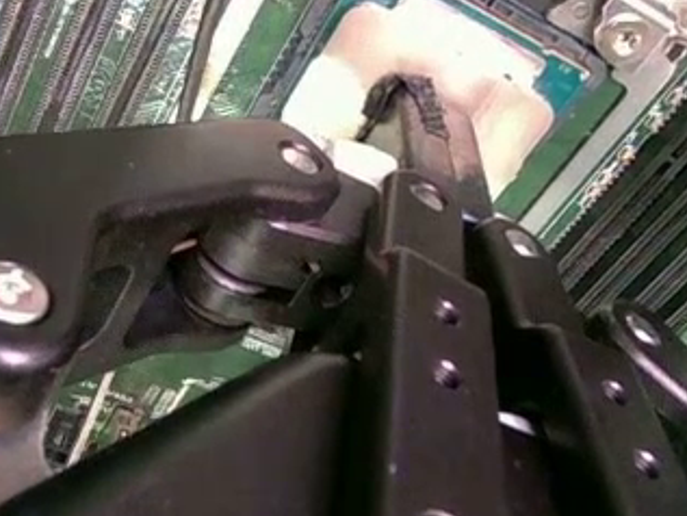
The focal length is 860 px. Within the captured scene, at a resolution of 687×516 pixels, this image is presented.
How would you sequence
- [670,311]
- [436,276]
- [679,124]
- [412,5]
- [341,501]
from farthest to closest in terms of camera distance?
1. [670,311]
2. [679,124]
3. [412,5]
4. [436,276]
5. [341,501]

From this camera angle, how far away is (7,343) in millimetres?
68

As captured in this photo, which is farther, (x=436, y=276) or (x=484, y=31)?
(x=484, y=31)

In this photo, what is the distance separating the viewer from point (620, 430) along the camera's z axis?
0.299 ft

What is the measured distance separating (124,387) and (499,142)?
109 millimetres

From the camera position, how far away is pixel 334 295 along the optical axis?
0.390 feet

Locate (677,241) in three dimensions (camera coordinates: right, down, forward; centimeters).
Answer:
(7.0, -0.3, 17.8)

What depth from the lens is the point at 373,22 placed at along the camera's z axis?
14.2 centimetres

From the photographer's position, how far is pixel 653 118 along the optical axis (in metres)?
0.161

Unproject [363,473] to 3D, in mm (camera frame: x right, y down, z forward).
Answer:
(2, 18, 72)

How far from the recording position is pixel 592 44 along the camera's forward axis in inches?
5.90

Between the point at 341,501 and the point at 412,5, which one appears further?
the point at 412,5

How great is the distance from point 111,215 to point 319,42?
0.071 meters

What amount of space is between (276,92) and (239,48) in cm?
1.0

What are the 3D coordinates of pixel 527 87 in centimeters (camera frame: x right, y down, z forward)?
(3.3, -3.0, 14.9)

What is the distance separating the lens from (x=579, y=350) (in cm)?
10.3

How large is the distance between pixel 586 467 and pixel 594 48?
0.088 m

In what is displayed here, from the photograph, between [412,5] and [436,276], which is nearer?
[436,276]

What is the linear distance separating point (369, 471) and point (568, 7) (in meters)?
0.102

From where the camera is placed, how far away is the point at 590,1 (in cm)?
14.5

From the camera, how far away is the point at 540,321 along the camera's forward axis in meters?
0.110

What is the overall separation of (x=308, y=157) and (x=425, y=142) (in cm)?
3.3

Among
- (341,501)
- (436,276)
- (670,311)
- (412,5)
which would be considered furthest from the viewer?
(670,311)
